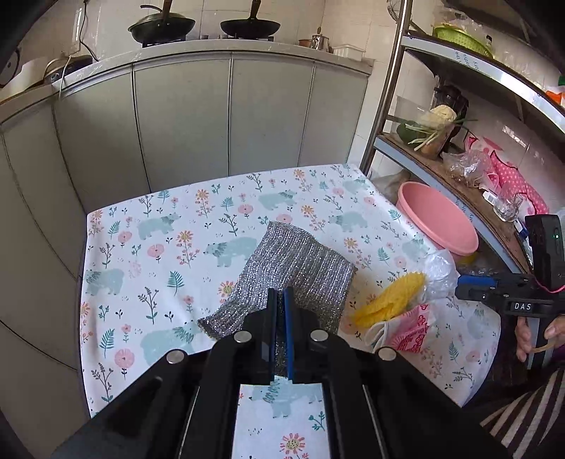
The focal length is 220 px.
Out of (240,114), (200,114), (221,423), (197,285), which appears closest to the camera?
(221,423)

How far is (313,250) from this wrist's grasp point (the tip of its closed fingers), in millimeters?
57

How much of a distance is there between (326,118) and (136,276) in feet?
3.765

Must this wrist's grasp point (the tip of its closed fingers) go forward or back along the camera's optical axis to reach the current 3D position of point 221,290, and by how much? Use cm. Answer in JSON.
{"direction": "forward", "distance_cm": 8.8}

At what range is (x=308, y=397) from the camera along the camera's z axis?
0.498 ft

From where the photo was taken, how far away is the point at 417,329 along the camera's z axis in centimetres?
17.1

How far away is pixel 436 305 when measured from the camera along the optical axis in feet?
0.749

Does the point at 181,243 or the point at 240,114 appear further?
the point at 240,114

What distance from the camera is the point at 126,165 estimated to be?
728 millimetres

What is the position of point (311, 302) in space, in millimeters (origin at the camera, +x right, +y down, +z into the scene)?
(21, 41, 140)

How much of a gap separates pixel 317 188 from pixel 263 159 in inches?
30.54

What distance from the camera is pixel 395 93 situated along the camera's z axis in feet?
2.672

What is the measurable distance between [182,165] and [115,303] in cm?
85.6

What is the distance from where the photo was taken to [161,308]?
0.192 m

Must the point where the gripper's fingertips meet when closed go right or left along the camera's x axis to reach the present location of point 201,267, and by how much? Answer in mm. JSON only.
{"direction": "left", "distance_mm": 90}

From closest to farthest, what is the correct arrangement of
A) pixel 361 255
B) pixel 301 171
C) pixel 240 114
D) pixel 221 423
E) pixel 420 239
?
pixel 221 423 < pixel 361 255 < pixel 420 239 < pixel 301 171 < pixel 240 114

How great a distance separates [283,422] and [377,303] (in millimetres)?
139

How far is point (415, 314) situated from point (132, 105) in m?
1.008

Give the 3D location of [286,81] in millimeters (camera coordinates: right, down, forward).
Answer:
(27, -720, 796)

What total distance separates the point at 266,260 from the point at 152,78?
0.871 metres

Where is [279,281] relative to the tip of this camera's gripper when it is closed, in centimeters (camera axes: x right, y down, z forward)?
(0.0, -0.7, 1.6)

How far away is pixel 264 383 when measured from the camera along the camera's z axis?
65 mm

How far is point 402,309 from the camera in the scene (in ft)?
0.571

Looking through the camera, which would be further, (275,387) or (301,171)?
(301,171)

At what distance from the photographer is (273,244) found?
0.175 metres

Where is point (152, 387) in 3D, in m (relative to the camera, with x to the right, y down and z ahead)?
(-0.042, 0.048, 0.050)

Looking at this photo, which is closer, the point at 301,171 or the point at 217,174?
the point at 301,171
